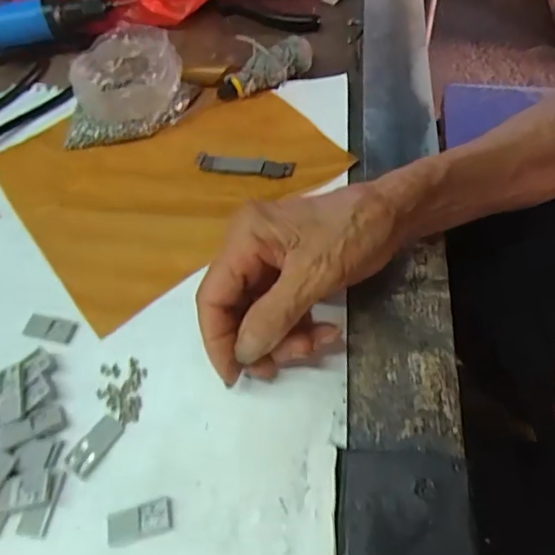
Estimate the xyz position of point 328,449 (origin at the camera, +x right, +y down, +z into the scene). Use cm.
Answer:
(2.5, 8.1, 26.0)

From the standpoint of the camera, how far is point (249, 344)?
0.25 m

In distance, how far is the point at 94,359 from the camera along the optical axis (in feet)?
0.98

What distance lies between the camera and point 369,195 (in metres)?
0.24

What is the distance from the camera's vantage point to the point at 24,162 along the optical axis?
376mm

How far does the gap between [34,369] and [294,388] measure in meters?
0.14

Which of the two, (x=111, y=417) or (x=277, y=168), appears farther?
(x=277, y=168)

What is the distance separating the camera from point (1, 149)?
1.262ft

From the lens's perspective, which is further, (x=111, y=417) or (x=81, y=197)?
(x=81, y=197)

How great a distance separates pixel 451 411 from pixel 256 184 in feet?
0.60

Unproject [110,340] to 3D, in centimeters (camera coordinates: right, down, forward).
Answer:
(-9.2, 3.3, 30.2)

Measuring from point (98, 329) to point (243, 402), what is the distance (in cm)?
9.6

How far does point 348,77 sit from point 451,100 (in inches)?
32.51

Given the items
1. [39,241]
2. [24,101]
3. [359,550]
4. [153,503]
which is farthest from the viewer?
[24,101]

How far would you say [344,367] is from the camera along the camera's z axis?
27.8cm

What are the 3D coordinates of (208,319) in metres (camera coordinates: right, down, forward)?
(-0.032, 0.019, 0.252)

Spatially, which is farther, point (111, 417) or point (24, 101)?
point (24, 101)

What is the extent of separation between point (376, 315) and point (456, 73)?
1.28m

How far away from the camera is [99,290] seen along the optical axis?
1.042 ft

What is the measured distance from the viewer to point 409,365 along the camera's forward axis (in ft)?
0.92

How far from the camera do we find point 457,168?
0.27 m

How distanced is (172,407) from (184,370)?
1.9 centimetres

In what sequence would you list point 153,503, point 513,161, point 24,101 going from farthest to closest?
point 24,101 → point 513,161 → point 153,503
